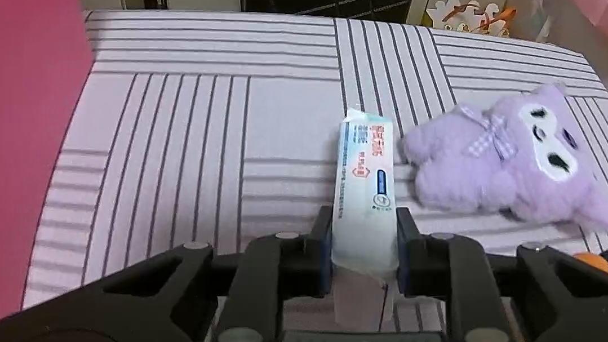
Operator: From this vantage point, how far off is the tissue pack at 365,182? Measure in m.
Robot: The camera is 0.158 m from the tissue pack at 365,182.
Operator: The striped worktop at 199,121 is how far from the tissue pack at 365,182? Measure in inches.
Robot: Around 4.2 in, point to point.
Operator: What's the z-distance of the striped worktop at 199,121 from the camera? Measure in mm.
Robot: I'd estimate 215 mm.
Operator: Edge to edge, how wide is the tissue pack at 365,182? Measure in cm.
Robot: 2.2 cm, roughly.
